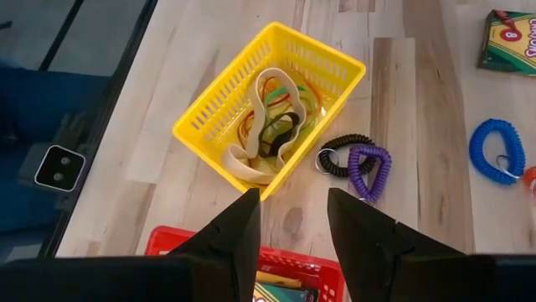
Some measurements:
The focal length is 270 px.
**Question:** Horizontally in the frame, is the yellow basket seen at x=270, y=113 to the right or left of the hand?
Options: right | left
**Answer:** left

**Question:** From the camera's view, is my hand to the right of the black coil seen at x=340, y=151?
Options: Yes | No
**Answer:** No

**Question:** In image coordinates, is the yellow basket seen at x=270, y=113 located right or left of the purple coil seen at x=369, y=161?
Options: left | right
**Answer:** left

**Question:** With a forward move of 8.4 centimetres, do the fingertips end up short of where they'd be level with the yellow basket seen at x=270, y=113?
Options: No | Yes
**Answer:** Yes

